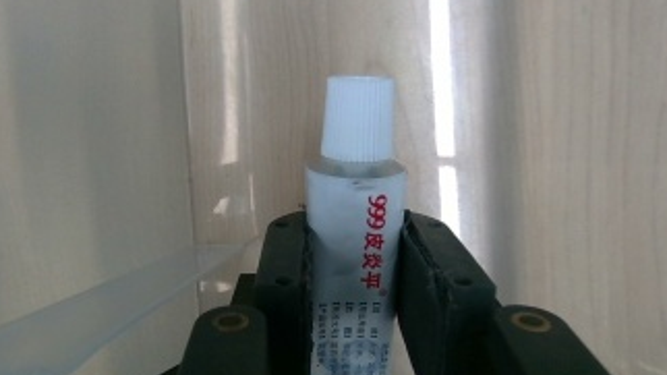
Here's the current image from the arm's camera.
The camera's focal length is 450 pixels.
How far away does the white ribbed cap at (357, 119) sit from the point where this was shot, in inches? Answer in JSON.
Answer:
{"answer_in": 3.4}
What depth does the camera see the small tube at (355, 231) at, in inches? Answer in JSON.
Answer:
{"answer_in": 3.5}
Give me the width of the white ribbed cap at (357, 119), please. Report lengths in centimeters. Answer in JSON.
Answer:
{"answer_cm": 1.3}
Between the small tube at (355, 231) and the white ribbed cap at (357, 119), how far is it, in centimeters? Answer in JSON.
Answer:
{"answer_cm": 2.2}
